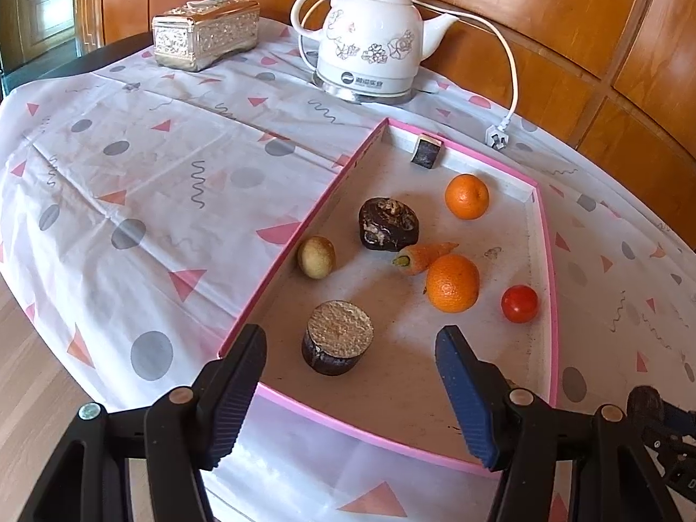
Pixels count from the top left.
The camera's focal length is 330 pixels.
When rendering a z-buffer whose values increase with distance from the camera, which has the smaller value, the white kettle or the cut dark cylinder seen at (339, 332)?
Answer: the cut dark cylinder
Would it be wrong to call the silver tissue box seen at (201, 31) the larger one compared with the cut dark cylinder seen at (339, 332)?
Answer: no
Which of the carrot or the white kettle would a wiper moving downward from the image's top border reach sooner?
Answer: the white kettle
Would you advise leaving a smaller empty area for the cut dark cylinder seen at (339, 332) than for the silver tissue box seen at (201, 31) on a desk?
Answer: yes
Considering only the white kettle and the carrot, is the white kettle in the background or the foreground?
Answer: the background
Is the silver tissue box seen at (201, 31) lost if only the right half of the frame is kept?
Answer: yes
